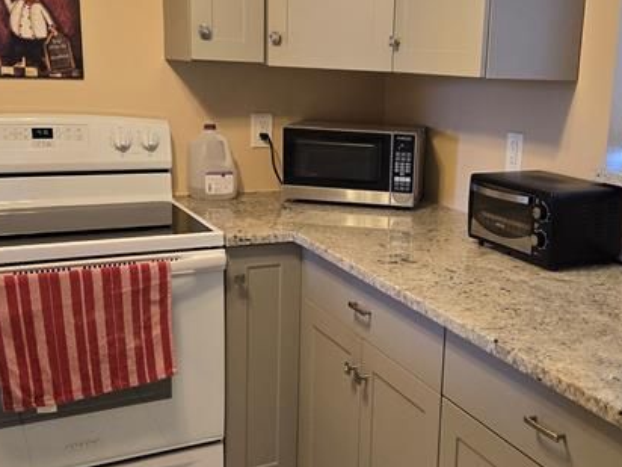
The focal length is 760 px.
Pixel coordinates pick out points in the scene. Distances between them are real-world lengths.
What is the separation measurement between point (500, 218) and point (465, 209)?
0.57 metres

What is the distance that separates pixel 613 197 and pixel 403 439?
0.84 metres

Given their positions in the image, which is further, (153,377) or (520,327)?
(153,377)

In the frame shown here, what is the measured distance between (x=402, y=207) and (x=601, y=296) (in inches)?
39.5

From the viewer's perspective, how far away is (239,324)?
228 cm

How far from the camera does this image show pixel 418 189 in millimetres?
2642

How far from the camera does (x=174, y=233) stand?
2166mm

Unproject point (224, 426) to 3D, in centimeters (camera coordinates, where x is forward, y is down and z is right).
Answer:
(231, 58, -25)

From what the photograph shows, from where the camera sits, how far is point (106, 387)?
206 centimetres

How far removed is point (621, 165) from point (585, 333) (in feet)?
2.47

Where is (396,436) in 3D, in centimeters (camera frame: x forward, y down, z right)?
(185, 50, 21)

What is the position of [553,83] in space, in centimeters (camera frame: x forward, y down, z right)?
(217, -44, 72)

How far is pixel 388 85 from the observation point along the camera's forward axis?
3.07 metres

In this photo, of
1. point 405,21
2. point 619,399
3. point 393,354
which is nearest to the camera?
point 619,399

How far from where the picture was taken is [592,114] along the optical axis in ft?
6.71

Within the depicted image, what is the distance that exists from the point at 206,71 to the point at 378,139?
0.68 m

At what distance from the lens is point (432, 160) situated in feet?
9.09

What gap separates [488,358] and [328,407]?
0.84m

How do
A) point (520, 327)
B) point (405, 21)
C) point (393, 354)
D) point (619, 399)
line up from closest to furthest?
point (619, 399)
point (520, 327)
point (393, 354)
point (405, 21)

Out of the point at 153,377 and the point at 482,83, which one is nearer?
the point at 153,377

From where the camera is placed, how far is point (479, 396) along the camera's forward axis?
151 cm

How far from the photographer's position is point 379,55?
2.43m

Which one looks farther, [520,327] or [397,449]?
[397,449]
